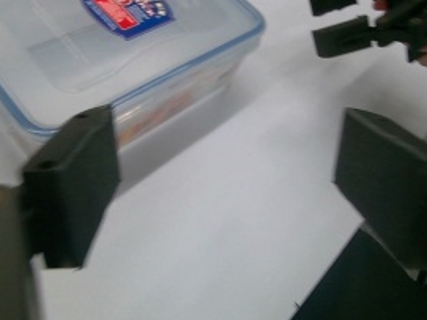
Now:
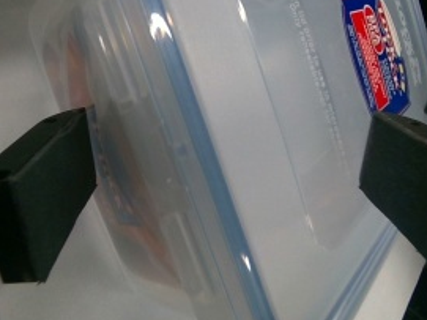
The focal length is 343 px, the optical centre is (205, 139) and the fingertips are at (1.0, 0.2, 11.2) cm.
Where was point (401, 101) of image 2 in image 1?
[158, 20]
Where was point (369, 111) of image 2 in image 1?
[110, 31]
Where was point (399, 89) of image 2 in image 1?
[155, 15]
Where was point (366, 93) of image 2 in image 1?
[106, 25]
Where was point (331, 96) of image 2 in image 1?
[68, 32]
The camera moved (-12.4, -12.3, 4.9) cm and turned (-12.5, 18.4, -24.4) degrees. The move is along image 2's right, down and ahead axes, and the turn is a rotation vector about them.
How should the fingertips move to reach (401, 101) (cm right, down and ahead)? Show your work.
Same point in image 1: (158, 20)
Lens distortion: small
With the camera's turn undone = (158, 20) rotated by (12.5, -18.4, 24.4) degrees = (112, -122)
Parallax in x = 112 − 401 = -289 px
Pixels from centre = 112 − 205 = -93 px
Depth = (focal length × move right − pixels from centre × move ahead) ÷ parallax = (343 × (-12.4) − (-93) × 4.9) ÷ (-289) = (-4253.2 − (-455.7)) ÷ (-289) = -3797.5 ÷ (-289) = 13.1 cm
Right of the camera = (x − centre x) × depth ÷ focal length = (401 − 205) × 13.1 ÷ 343 = 7.5 cm
Down from the camera = (y − centre y) × depth ÷ focal length = (101 − 139) × 13.1 ÷ 343 = -1.5 cm
Offset = (right, down, depth) − fingertips = (7.5, -1.5, 13.1) − (1.0, 0.2, 11.2) = (6.5, -1.7, 1.9) cm
Is that point where the fingertips would close? no
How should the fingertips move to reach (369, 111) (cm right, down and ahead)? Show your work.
Same point in image 1: (110, 31)
Lens distortion: small
With the camera's turn undone = (110, 31) rotated by (12.5, -18.4, 24.4) degrees = (48, -147)
Parallax in x = 48 − 369 = -321 px
Pixels from centre = 48 − 205 = -157 px
Depth = (focal length × move right − pixels from centre × move ahead) ÷ parallax = (343 × (-12.4) − (-157) × 4.9) ÷ (-321) = (-4253.2 − (-769.3)) ÷ (-321) = -3483.9 ÷ (-321) = 10.9 cm
Right of the camera = (x − centre x) × depth ÷ focal length = (369 − 205) × 10.9 ÷ 343 = 5.2 cm
Down from the camera = (y − centre y) × depth ÷ focal length = (111 − 139) × 10.9 ÷ 343 = -0.9 cm
Offset = (right, down, depth) − fingertips = (5.2, -0.9, 10.9) − (1.0, 0.2, 11.2) = (4.2, -1.1, -0.3) cm
Is that point where the fingertips would close? maybe
